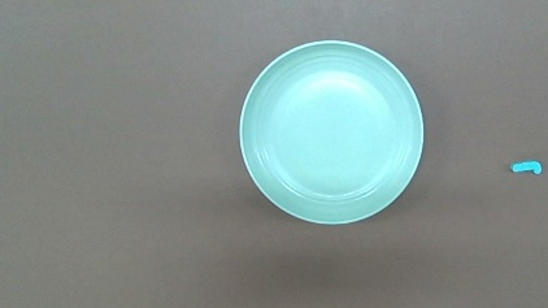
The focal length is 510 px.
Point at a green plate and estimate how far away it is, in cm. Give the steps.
Location: (330, 122)
Edges: (240, 131), (422, 131)
Span in pixels = 422 - 240 = 182 px
Real span ≈ 19.4 cm
Depth = focal length · real span / span in pixels = 510 · 19.4 / 182 = 54.4 cm
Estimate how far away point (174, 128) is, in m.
0.56
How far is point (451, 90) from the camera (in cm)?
55.5
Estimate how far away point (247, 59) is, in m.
0.55
